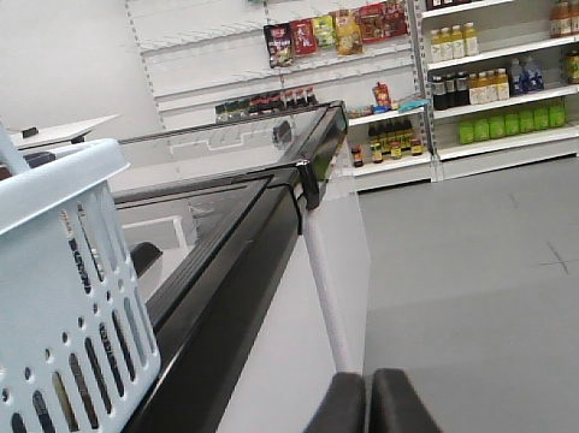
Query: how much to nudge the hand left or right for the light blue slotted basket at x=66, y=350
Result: 0.138 meters to the left
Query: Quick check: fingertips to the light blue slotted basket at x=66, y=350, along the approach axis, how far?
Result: 0.144 meters
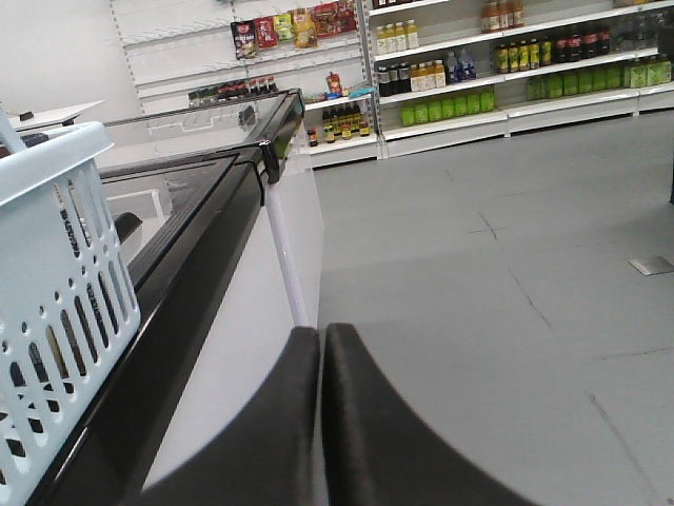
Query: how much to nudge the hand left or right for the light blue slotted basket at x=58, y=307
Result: 0.138 meters to the left
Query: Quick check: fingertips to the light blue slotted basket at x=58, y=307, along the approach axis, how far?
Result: 0.144 meters
